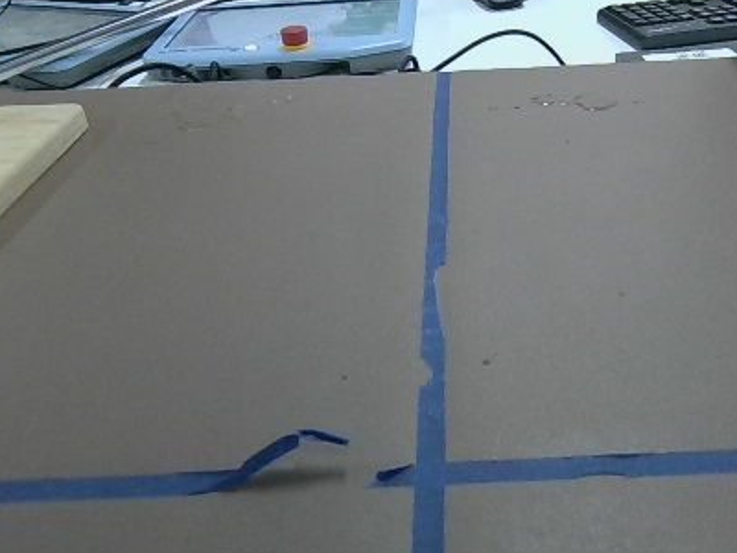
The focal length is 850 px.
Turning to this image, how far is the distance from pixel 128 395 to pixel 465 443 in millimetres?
132

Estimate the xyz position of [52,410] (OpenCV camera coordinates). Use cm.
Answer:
(-11.7, 5.0, 33.3)

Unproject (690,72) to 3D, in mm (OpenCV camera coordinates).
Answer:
(225, -143, 577)

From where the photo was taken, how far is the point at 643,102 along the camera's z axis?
0.54 metres

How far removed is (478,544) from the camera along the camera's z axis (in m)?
0.26

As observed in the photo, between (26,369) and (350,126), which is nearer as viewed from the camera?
(26,369)

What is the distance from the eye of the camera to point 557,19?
3.454ft

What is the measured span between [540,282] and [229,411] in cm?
14.5

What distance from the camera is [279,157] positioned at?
0.51m

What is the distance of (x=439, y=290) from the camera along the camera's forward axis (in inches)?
14.76

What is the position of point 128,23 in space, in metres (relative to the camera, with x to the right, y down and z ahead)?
(-0.268, -0.285, 0.985)

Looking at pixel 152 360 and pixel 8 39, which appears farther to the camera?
pixel 8 39

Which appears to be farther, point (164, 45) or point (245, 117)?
point (164, 45)

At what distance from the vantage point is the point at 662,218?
409 millimetres

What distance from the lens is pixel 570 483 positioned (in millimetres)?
271

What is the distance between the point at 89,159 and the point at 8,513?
0.29 meters

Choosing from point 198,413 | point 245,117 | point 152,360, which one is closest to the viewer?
point 198,413

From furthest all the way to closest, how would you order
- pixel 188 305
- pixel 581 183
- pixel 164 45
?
1. pixel 164 45
2. pixel 581 183
3. pixel 188 305

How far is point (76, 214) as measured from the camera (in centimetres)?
47.2

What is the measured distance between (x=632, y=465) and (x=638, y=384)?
42mm

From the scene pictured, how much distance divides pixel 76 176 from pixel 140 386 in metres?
0.22

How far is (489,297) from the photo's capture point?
14.43 inches

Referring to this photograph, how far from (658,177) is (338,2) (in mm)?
729
